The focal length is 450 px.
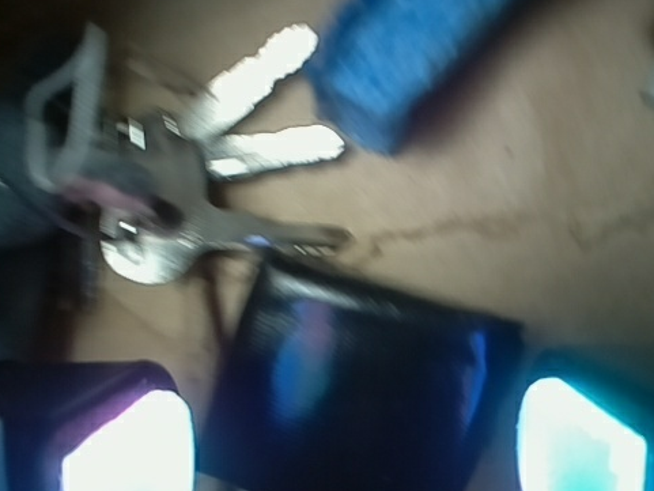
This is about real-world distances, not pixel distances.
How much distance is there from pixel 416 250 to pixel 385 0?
48 mm

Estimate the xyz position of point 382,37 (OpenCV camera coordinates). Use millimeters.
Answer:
(9, -33, 70)

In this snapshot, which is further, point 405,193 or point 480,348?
point 405,193

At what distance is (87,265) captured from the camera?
0.111 m

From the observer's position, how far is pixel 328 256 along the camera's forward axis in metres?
0.099

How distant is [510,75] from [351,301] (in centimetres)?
5.7

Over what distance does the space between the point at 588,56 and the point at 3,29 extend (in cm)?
14.2

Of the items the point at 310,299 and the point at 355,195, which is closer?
the point at 310,299

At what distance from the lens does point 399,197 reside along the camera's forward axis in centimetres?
9.5

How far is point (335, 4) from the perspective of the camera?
98 mm

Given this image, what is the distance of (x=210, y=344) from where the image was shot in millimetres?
103

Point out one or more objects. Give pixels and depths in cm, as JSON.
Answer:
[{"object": "black box", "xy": [359, 423], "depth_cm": 7.4}, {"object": "blue sponge", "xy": [448, 3], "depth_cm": 6.8}]

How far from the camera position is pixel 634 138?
82 mm

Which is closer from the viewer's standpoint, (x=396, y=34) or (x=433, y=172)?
(x=396, y=34)

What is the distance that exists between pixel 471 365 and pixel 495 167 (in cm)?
4.1

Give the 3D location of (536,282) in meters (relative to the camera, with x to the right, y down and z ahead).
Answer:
(0.041, 0.007, 0.087)

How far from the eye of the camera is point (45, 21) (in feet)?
0.367

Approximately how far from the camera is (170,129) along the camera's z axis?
0.337 feet
